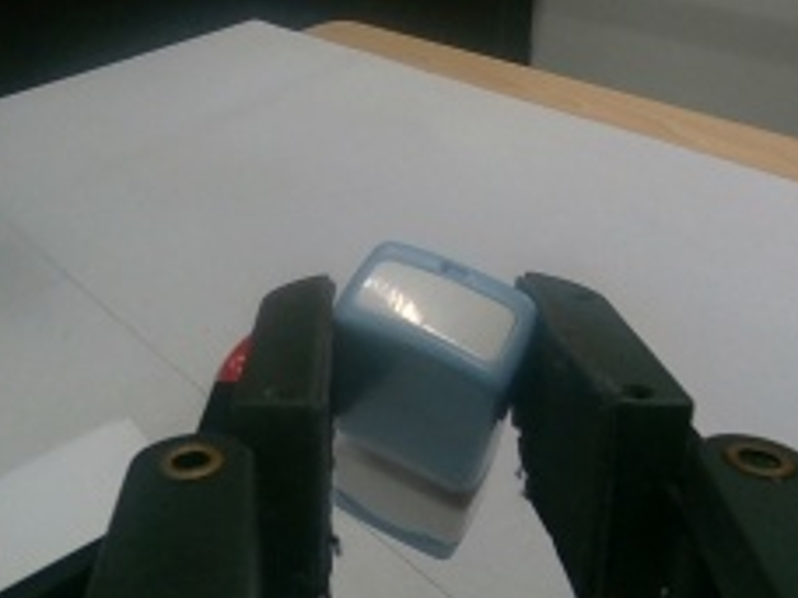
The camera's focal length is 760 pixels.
> What is the distance between the camera and the small white-and-blue stamp-like block at pixel (435, 323)? Use a full sentence.
The small white-and-blue stamp-like block at pixel (435, 323) appears at a camera distance of 9.0 centimeters.
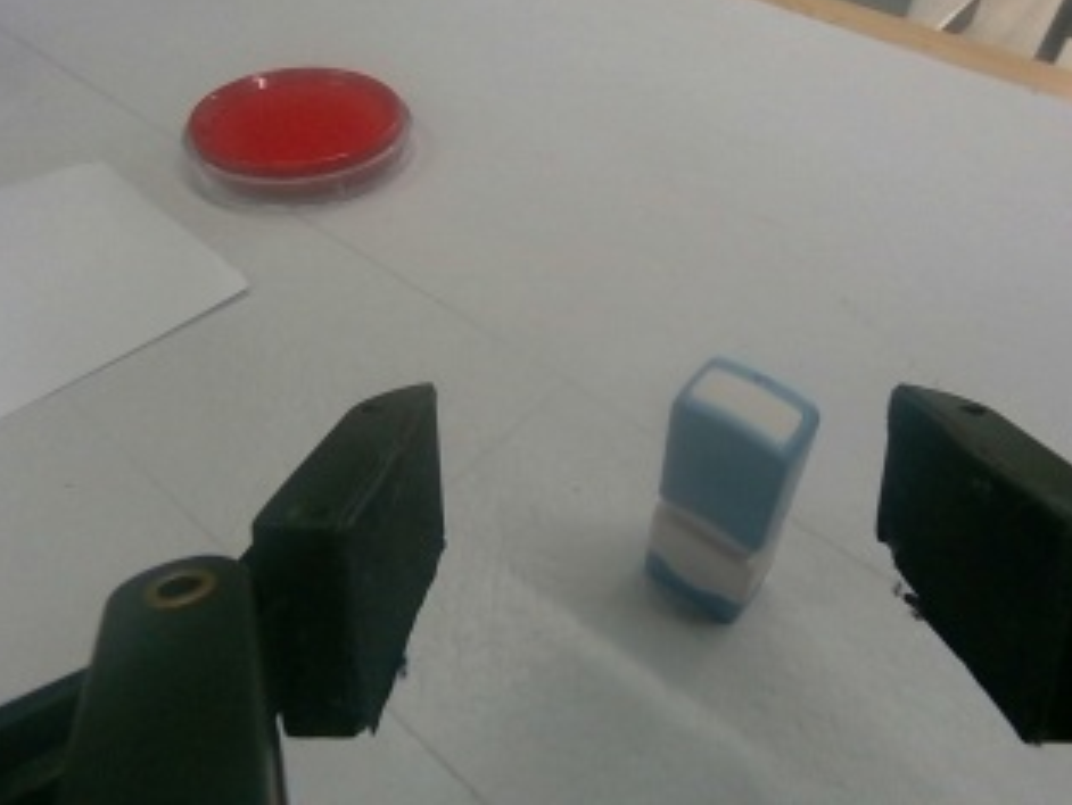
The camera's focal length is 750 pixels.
> What is the distance between the camera and the paper at pixel (42, 277)? Use a full sentence.
The paper at pixel (42, 277) appears at a camera distance of 22.6 centimeters.
